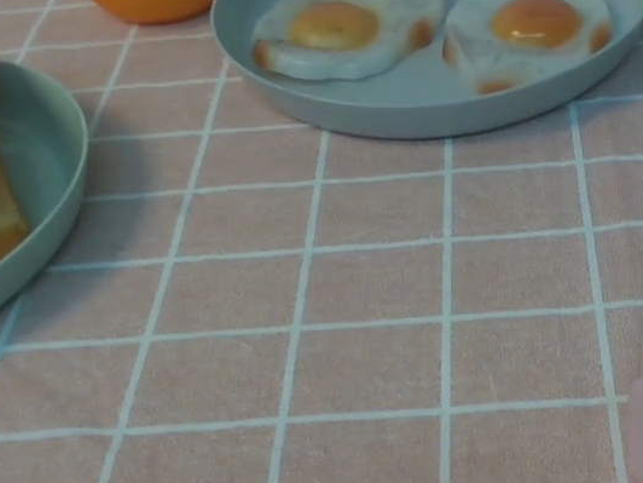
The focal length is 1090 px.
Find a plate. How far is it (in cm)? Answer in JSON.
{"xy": [410, 104], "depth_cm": 43.4}
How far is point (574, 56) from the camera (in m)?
0.443
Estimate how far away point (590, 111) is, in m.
0.424
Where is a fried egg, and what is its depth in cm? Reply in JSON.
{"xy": [340, 32], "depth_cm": 46.4}
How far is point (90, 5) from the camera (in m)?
0.529
